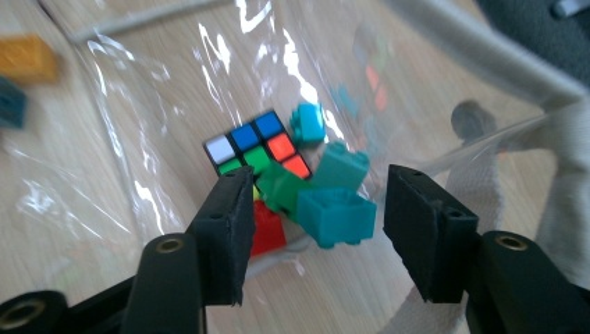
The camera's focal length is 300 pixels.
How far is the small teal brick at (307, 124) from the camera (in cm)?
24.9
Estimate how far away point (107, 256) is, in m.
0.23
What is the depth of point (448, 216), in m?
0.07
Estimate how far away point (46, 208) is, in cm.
23.0
